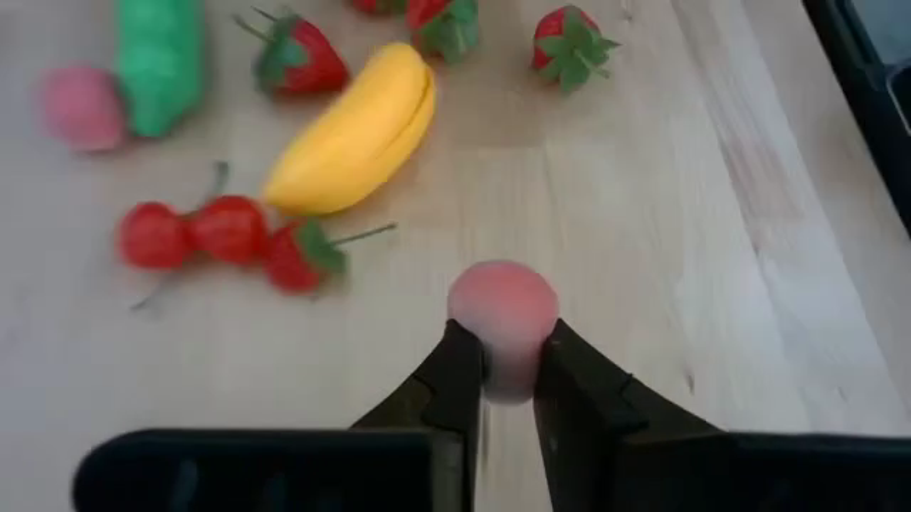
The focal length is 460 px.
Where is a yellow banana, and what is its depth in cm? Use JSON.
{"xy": [343, 158], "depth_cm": 16.9}
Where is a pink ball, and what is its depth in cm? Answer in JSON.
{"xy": [504, 306], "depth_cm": 9.4}
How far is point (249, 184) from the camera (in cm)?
19.1
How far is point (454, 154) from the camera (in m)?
0.210
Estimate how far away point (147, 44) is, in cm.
17.7
